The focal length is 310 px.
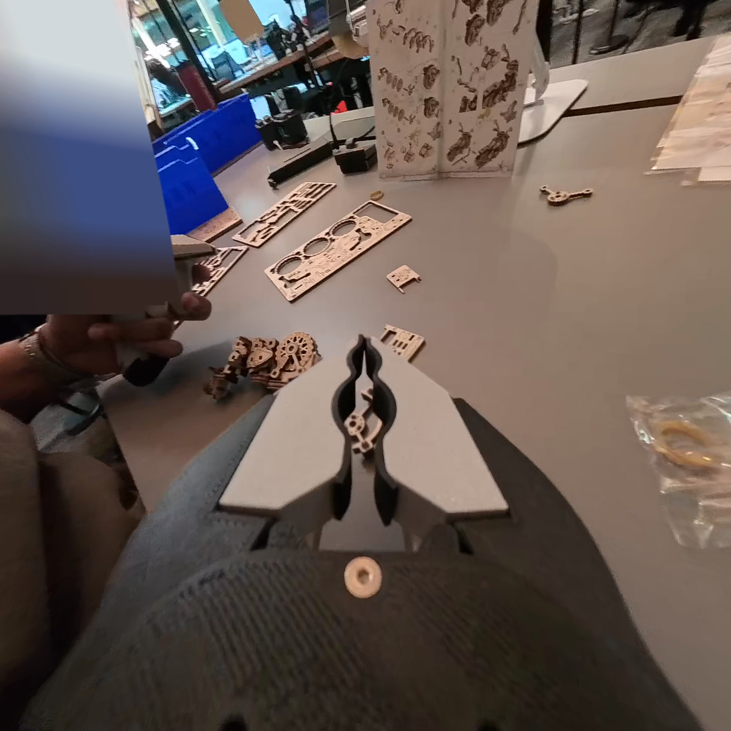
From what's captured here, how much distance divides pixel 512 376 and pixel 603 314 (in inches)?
2.79

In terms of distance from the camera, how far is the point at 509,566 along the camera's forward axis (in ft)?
0.180

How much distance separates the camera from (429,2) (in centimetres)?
29.4

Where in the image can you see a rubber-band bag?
(688, 439)

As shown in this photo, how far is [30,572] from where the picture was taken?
0.171 m

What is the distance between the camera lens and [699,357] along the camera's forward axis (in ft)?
0.523

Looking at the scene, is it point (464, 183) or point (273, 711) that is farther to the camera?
point (464, 183)

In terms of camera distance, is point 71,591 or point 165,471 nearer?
point 71,591

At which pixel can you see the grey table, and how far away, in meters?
(514, 316), 0.215 meters

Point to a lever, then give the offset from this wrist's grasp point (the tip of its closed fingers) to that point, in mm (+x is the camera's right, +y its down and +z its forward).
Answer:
[566,195], offset (177, -135, 117)

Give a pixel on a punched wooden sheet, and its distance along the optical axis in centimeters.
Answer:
[340,252], 34.6 centimeters

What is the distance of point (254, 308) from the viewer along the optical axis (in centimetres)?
34.1

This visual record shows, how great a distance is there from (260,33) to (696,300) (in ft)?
10.138

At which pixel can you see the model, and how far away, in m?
[260,364], 0.235 m

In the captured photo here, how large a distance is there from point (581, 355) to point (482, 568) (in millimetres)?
174

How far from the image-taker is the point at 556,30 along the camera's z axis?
2878mm

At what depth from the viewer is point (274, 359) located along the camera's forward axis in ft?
0.799

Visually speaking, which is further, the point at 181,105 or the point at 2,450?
the point at 181,105

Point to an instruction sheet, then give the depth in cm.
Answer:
[447, 87], 32.4 cm

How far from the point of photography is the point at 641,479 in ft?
0.450

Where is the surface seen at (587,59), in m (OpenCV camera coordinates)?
(1.620, -2.231, 2.237)

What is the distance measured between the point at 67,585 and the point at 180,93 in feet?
17.764

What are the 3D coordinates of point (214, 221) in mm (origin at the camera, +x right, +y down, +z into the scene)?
(-277, -265, 562)
